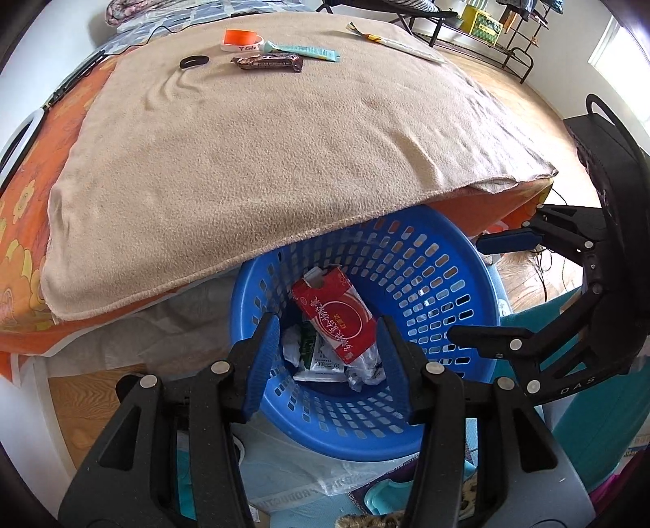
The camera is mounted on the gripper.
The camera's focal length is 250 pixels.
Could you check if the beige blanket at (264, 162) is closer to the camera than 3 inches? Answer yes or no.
no
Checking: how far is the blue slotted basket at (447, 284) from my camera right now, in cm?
27.0 centimeters
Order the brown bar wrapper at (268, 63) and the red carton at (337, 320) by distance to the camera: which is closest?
the brown bar wrapper
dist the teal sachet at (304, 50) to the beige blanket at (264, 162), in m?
0.207 meters
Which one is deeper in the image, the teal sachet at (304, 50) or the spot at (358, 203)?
the teal sachet at (304, 50)
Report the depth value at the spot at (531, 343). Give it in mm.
89 millimeters
